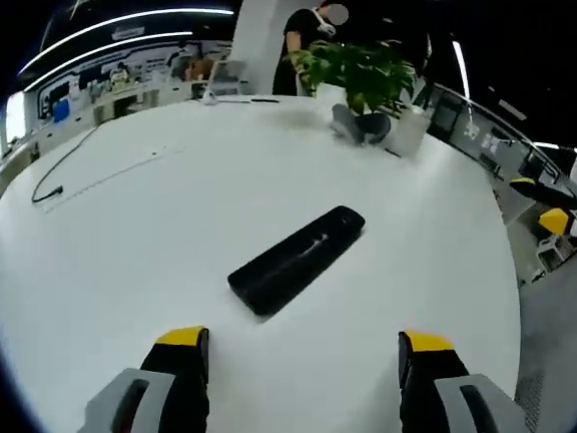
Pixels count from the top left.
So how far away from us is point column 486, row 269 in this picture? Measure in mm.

about 197 millimetres

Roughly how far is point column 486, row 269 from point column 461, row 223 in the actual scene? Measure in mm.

about 110 millimetres

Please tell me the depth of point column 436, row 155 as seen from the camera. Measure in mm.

about 650 millimetres

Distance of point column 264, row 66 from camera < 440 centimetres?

yep

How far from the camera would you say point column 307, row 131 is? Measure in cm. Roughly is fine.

about 49 centimetres

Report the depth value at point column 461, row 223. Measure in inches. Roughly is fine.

about 11 inches

